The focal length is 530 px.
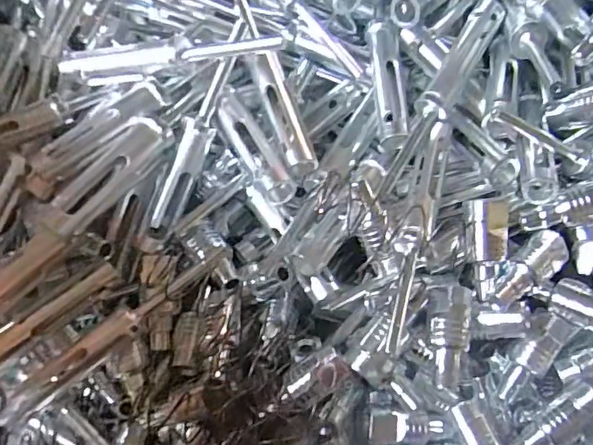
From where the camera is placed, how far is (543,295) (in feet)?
0.86

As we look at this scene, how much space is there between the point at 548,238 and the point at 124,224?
229mm

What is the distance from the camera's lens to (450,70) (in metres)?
0.30

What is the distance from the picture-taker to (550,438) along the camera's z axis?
237 millimetres

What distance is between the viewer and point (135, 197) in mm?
314

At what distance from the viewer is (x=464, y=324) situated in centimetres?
25.3

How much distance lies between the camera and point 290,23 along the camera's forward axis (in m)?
0.33

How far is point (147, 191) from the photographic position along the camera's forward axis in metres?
0.32

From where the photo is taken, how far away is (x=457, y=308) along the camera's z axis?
257 mm

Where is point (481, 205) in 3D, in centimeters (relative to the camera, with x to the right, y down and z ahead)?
(9.2, -0.8, 25.9)

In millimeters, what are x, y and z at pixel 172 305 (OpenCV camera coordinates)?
(-67, 47, 301)

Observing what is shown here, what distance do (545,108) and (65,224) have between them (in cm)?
25.6

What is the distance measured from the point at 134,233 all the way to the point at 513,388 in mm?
223

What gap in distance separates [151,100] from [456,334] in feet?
0.66

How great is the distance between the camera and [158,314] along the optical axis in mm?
299

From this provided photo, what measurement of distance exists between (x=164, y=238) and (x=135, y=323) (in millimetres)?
53

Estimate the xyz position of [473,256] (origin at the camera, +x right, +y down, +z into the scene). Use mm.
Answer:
(90, 17, 263)

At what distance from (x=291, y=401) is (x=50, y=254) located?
14.0 centimetres
